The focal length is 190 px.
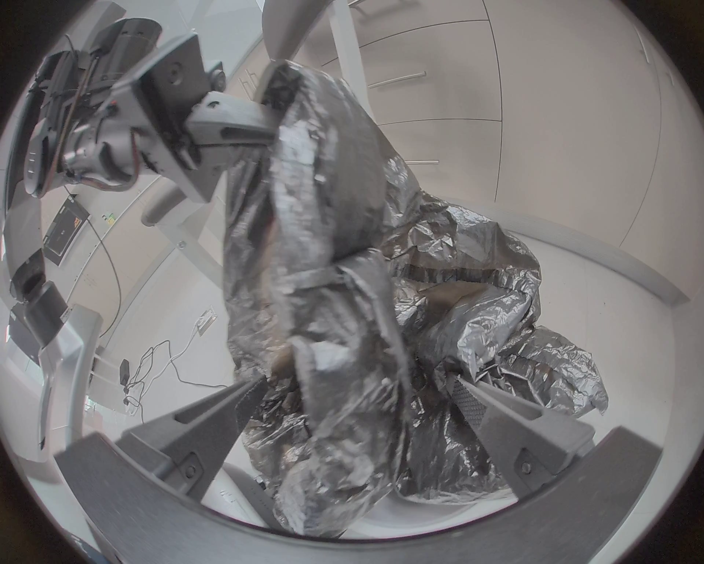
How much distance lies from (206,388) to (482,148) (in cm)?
104.8

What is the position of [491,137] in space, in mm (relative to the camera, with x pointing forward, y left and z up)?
(298, -313, 322)

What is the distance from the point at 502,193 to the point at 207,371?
1055mm

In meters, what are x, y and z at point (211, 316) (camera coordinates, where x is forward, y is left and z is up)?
(0.698, 0.602, -0.149)

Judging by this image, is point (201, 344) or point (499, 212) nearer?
point (499, 212)

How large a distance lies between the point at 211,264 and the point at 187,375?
62.7cm

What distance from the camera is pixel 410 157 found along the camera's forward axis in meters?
0.472

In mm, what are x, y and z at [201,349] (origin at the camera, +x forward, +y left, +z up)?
(605, 589, -265)

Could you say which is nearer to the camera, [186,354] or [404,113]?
[404,113]

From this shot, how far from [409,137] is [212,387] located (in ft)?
3.138

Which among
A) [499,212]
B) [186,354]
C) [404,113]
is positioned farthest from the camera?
[186,354]

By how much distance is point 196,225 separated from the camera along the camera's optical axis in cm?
26.4

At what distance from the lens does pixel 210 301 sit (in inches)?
30.50

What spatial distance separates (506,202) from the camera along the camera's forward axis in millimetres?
387

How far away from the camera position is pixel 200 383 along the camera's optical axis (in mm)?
508

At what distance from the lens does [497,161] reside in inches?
13.00

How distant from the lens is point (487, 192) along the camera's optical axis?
0.404 m

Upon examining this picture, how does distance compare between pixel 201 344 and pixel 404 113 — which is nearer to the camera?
pixel 404 113

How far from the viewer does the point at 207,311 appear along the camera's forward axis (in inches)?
28.84

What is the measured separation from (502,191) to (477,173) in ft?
0.261

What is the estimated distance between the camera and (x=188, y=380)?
0.531m

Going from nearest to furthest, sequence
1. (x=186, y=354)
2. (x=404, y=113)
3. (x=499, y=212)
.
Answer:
(x=404, y=113) → (x=499, y=212) → (x=186, y=354)

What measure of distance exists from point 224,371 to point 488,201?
0.936 meters
